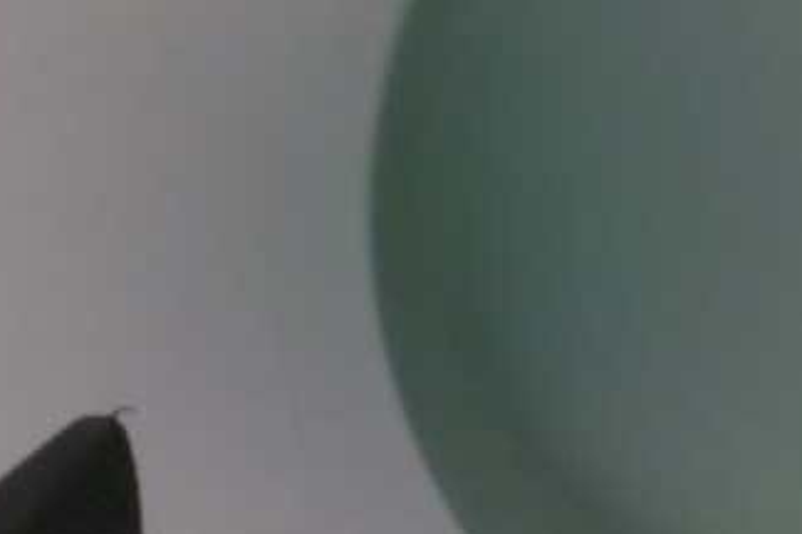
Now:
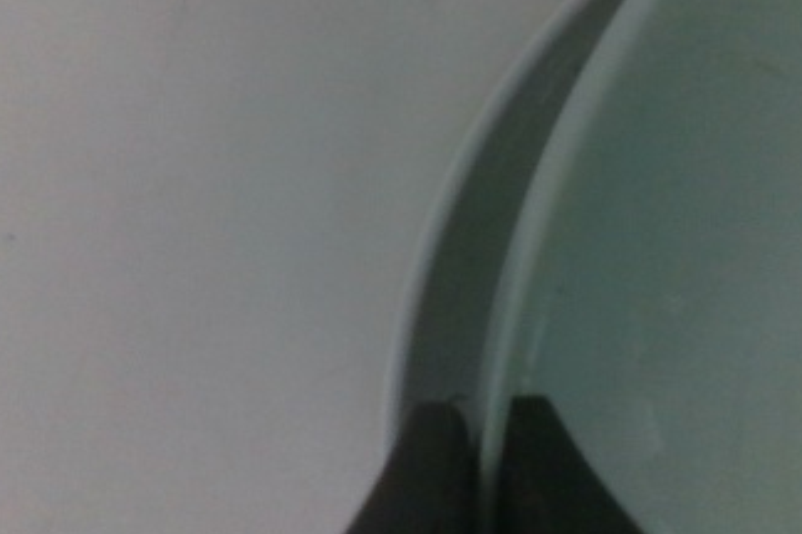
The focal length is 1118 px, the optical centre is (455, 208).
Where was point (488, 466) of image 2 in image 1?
on the gripper
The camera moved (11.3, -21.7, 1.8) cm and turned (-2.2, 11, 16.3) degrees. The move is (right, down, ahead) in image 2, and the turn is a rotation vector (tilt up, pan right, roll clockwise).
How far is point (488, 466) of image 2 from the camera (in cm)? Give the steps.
Same point in image 1: it moves with the camera, so can't triangulate
Depth: about 11.3 cm
